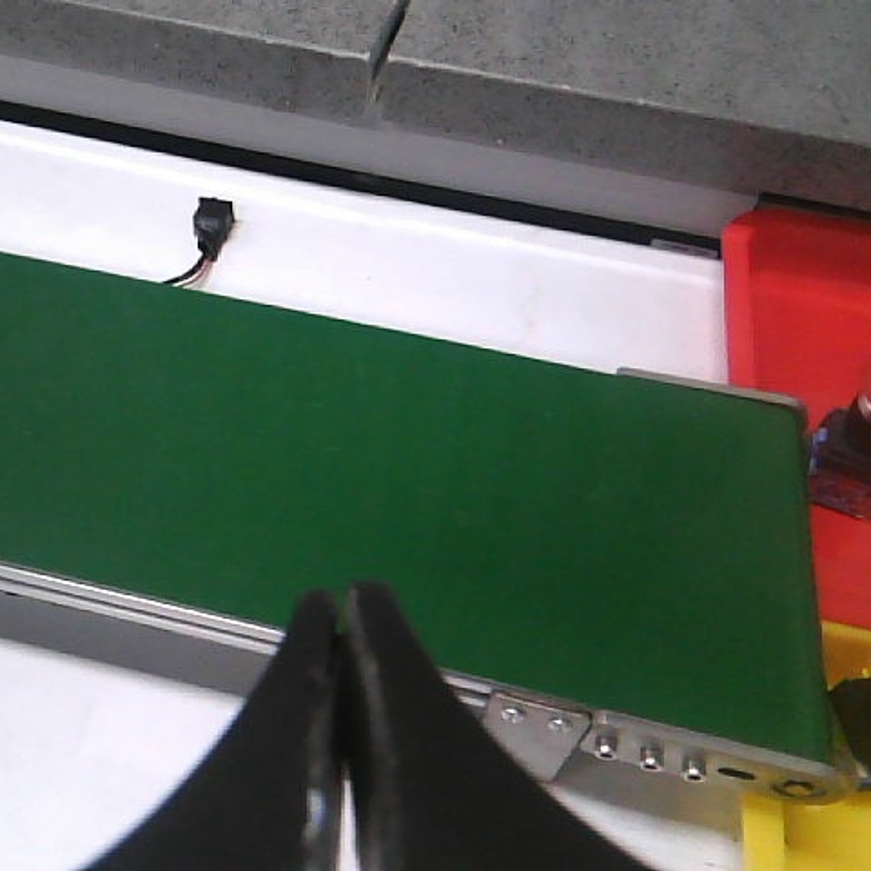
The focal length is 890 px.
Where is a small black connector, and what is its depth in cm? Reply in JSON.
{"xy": [215, 218], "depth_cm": 50.0}
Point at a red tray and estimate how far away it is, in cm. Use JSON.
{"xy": [822, 291], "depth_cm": 49.1}
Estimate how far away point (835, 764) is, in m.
0.277
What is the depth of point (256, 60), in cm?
48.0
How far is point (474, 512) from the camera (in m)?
0.327
